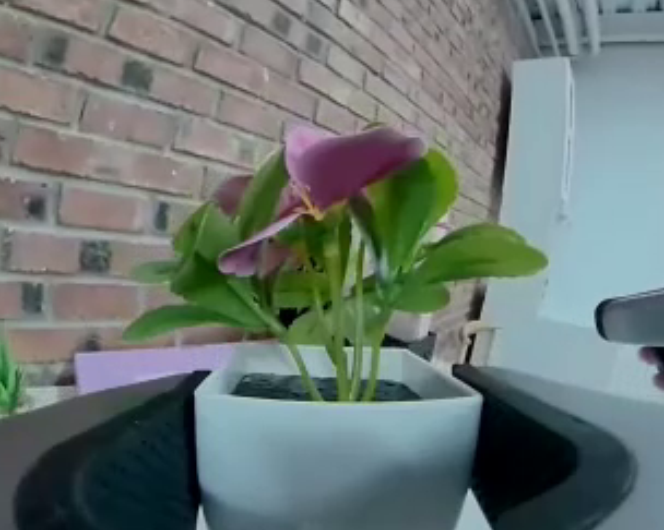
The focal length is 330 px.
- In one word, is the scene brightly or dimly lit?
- Brightly
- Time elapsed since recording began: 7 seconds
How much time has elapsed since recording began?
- 7 seconds
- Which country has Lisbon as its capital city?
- Portugal
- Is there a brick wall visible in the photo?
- Yes, there is.
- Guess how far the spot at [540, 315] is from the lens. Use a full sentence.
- Along the camera's viewing axis, the spot at [540, 315] is 48.9 inches out.
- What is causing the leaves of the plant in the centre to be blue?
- The leaves are green, not blue.
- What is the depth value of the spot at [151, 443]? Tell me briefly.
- The scene depth at the spot at [151, 443] is 2.5 inches.
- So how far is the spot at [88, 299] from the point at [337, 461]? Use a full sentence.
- In the real scene, the spot at [88, 299] and the point at [337, 461] are separated by 16.7 inches, point to point.
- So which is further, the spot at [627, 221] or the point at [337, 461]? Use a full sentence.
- From the camera's viewpoint, the farther of the spot at [627, 221] and the point at [337, 461] is the spot at [627, 221].
